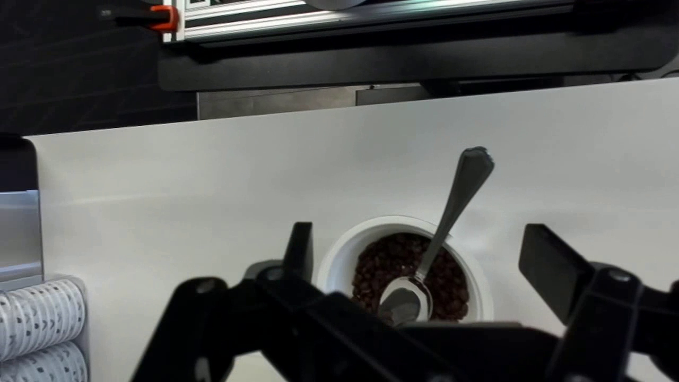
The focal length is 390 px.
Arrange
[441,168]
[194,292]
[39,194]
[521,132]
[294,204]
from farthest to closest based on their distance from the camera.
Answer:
[39,194]
[294,204]
[441,168]
[521,132]
[194,292]

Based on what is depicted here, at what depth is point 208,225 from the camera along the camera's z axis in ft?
1.604

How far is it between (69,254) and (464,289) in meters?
0.588

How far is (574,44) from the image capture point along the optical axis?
0.357 meters

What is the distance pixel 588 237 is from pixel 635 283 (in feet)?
0.803

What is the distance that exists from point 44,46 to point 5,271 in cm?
201.3

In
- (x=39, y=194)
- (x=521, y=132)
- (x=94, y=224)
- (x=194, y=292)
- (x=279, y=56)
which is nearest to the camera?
(x=194, y=292)

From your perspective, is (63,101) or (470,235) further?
(63,101)

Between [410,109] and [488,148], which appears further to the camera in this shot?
[410,109]

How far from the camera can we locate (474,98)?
0.357 m

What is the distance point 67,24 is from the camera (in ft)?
6.432

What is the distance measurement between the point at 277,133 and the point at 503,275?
277 mm

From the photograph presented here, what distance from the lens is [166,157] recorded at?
513 millimetres

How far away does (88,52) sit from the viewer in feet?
6.284

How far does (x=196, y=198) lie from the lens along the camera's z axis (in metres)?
0.495

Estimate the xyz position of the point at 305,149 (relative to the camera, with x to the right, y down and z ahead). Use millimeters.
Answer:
(-41, -48, 429)

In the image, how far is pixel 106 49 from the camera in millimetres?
1863

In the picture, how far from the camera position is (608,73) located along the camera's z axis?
351 mm

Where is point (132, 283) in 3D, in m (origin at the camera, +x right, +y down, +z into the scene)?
(-0.296, 0.129, 0.549)

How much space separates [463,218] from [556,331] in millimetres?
123

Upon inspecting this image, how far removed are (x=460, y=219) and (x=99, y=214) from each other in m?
0.509

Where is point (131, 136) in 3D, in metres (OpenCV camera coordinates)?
(-0.292, -0.078, 0.537)

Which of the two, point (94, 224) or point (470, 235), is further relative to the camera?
point (94, 224)
